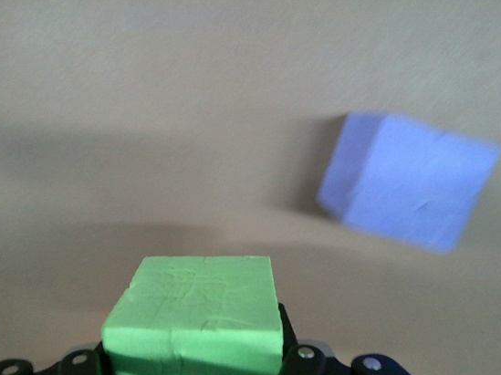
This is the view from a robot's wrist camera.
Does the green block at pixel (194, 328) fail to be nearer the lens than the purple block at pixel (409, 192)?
no
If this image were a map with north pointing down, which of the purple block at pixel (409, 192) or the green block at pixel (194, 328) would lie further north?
the green block
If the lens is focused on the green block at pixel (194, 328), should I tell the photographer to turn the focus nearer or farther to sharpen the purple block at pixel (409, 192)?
farther
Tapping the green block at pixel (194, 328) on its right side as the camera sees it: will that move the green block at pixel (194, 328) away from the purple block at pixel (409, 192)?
yes
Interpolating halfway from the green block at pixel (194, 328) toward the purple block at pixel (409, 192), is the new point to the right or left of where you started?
right
